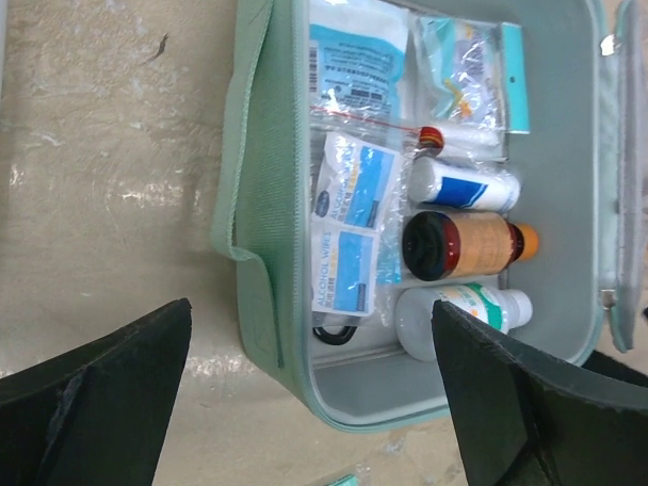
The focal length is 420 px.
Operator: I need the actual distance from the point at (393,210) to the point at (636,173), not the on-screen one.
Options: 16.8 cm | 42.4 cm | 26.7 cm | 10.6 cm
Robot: 16.8 cm
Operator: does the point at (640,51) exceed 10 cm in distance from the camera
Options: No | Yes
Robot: Yes
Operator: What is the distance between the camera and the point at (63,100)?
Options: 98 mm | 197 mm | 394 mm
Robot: 197 mm
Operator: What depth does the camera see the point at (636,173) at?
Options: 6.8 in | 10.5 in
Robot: 10.5 in
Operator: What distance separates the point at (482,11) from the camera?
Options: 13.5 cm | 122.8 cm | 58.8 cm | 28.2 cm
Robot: 28.2 cm
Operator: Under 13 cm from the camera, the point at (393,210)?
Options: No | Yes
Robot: No
